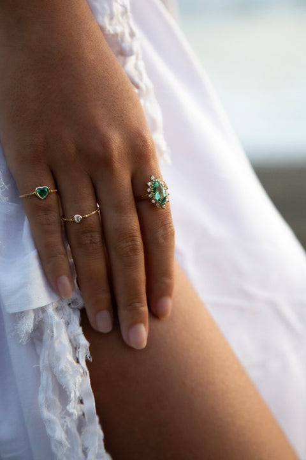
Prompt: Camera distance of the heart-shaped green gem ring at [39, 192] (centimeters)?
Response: It's 29 centimeters away.

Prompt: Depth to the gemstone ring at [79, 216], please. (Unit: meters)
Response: About 0.29 meters.

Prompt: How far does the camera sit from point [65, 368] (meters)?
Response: It's roughly 0.27 meters from the lens.

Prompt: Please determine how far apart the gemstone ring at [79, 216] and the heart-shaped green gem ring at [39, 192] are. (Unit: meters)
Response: Close to 0.02 meters.

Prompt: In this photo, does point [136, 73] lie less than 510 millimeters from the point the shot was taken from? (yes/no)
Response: yes

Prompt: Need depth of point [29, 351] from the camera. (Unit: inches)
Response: Estimated at 11 inches.

